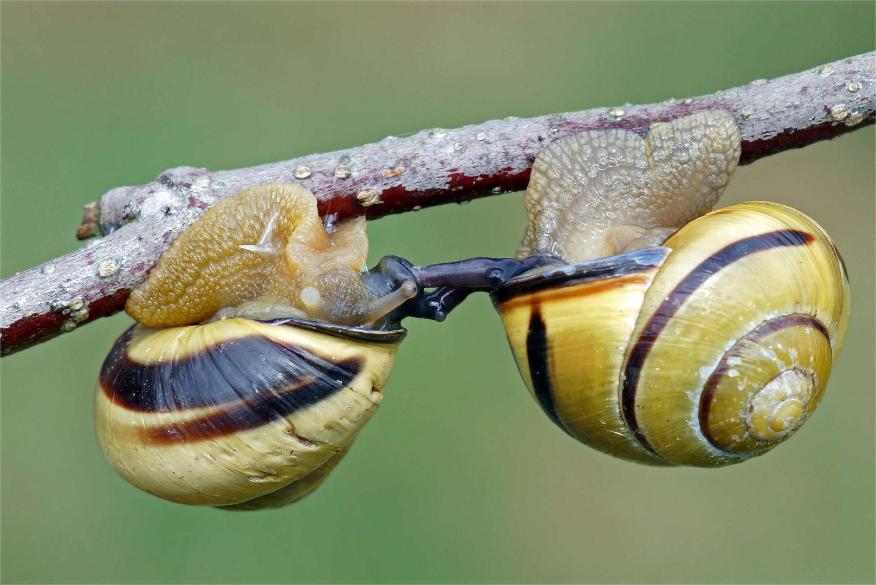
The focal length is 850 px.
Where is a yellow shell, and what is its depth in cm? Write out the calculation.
Pixel: (687, 339)
Opposite edges: (521, 373), (847, 302)
Apparent size = √((847 - 521)² + (373 - 302)²) = 334 px
Actual size ≈ 2.0 cm
Depth = focal length · actual size / apparent size = 850 · 2.0 / 334 = 5.1 cm
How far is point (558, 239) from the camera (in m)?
0.059
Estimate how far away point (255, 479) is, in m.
0.054
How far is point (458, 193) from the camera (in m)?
0.057
